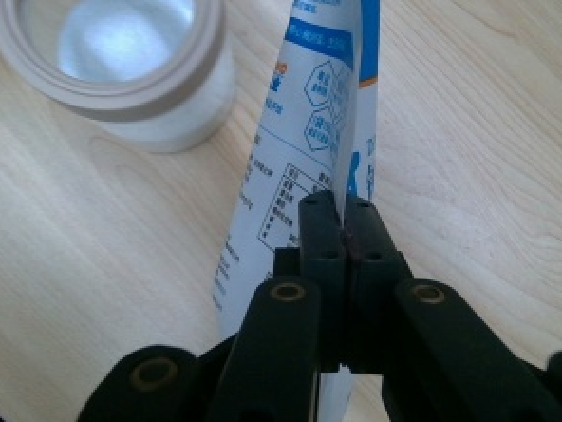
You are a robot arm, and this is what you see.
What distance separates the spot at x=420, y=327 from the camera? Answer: 2.5 in.
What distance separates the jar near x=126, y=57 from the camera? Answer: 6.4 in.
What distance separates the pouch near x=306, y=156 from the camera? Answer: 5.6 in.
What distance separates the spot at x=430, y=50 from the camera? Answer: 9.6 in.
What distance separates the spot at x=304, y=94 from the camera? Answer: 5.3 in.
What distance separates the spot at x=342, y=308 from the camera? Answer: 3.3 in.
